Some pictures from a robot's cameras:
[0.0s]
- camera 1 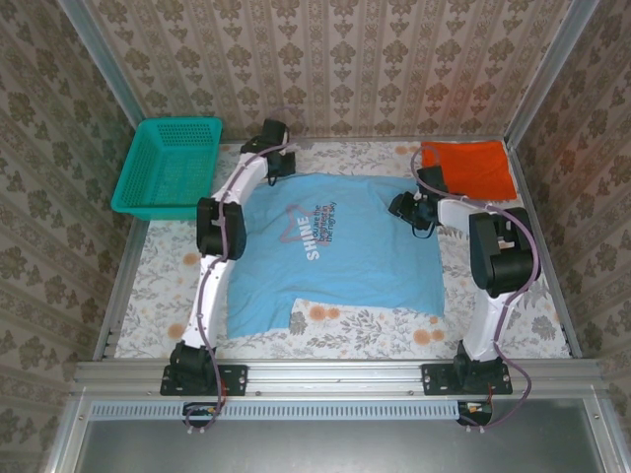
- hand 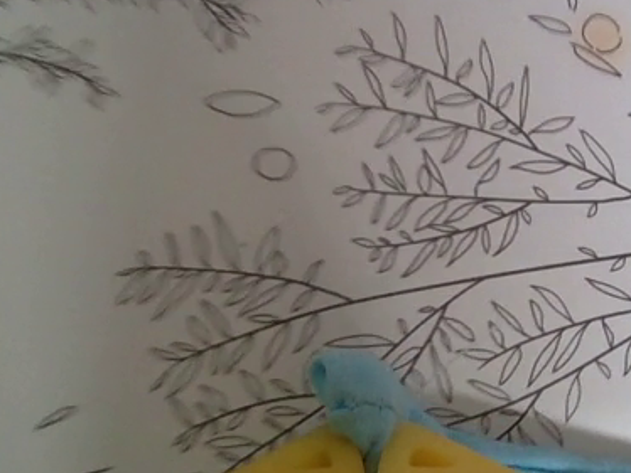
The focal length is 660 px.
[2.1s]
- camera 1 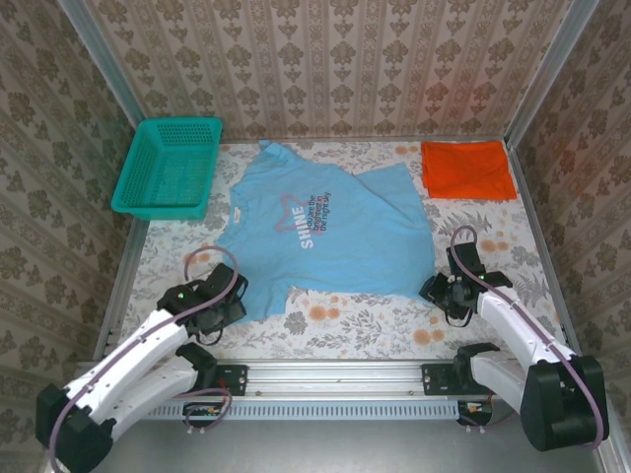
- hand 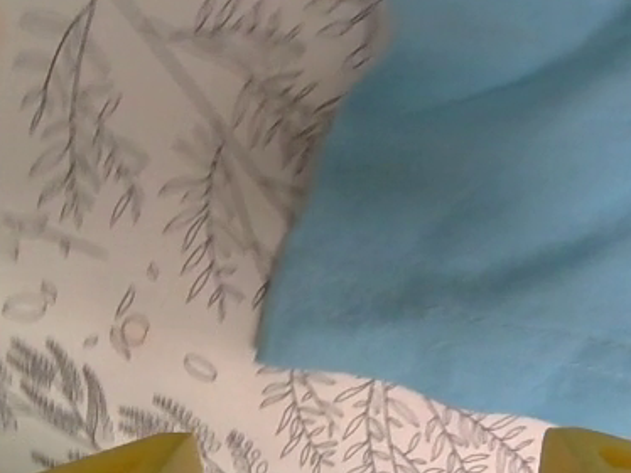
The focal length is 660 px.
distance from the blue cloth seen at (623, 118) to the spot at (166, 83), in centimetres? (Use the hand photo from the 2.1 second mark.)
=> 10.0 cm
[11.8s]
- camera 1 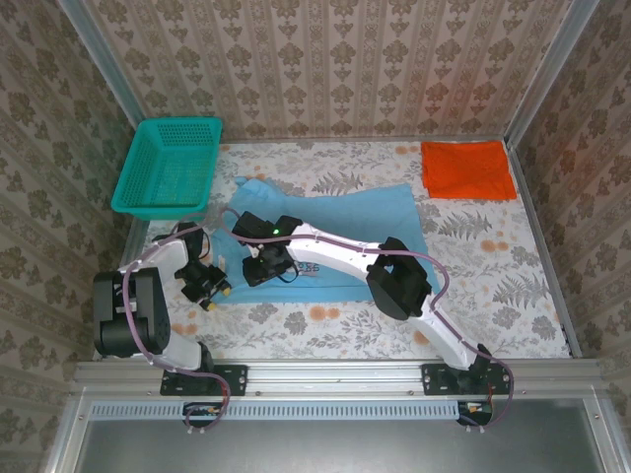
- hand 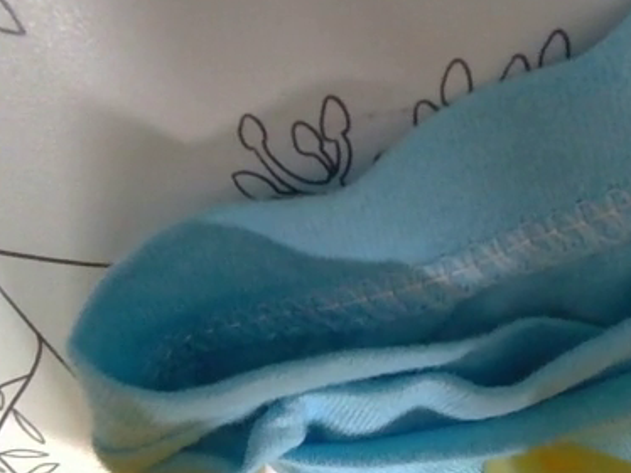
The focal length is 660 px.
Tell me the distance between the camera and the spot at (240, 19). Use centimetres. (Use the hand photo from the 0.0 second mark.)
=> 10.8 cm
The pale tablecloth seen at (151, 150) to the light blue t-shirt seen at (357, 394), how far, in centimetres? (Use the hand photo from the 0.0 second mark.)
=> 5.0 cm
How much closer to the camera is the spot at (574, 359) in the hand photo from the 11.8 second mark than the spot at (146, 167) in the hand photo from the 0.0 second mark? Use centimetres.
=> 3.2 cm
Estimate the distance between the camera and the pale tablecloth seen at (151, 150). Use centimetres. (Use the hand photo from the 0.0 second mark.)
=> 10.6 cm
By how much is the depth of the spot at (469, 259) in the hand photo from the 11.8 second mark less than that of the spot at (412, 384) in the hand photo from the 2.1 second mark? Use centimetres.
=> 8.3 cm
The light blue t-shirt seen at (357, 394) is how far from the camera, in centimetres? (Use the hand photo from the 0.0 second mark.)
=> 10.0 cm
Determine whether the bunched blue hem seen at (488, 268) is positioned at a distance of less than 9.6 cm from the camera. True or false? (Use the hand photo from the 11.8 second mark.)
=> True
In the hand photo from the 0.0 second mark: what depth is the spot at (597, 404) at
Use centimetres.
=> 10.7 cm
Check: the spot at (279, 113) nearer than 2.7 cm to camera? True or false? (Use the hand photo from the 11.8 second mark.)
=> False
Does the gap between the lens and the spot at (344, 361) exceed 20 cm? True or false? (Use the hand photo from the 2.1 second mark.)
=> False
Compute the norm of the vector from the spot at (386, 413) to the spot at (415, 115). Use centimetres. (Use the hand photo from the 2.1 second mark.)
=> 6.9 cm
